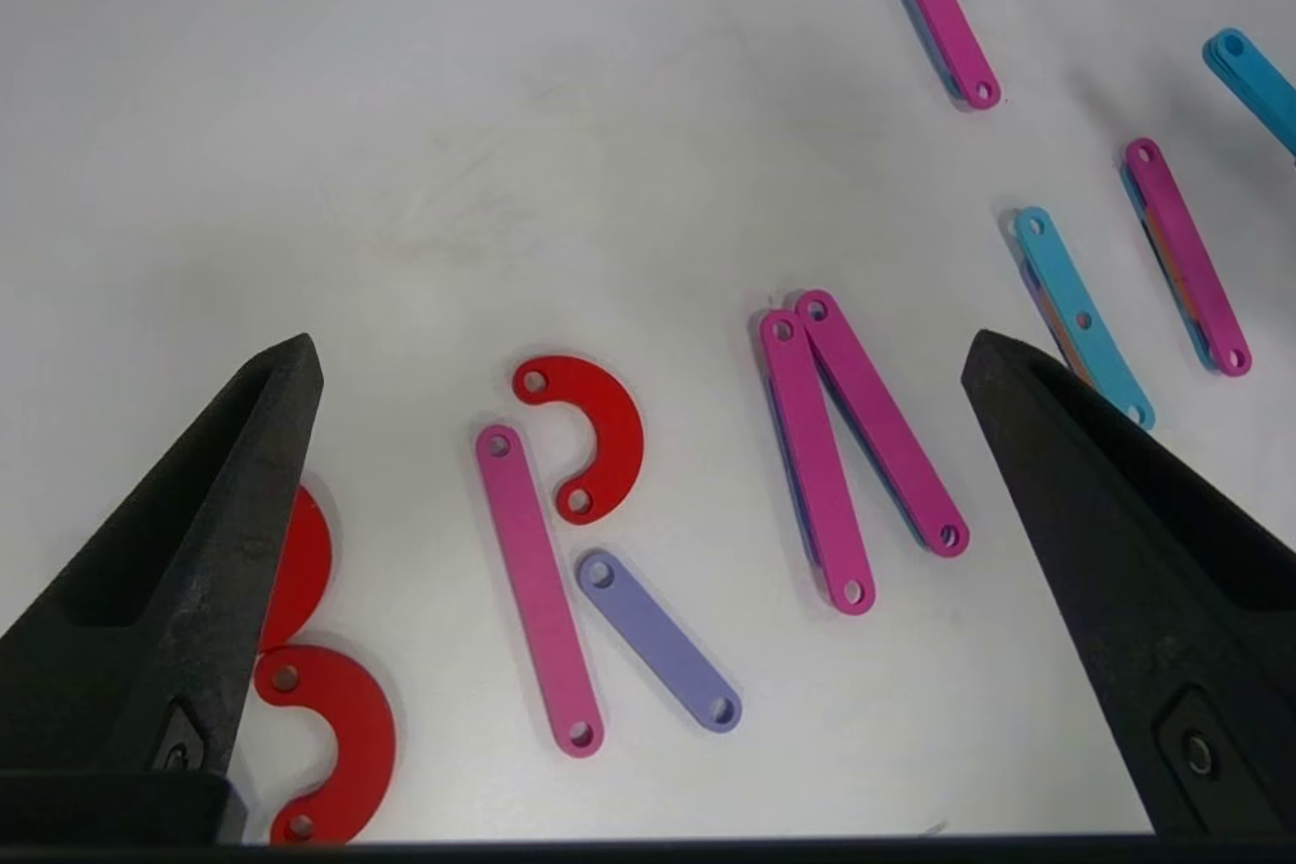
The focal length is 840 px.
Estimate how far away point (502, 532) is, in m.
0.317
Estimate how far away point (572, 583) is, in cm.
32.6
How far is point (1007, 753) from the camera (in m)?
0.354
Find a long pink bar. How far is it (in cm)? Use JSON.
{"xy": [795, 388], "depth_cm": 35.1}
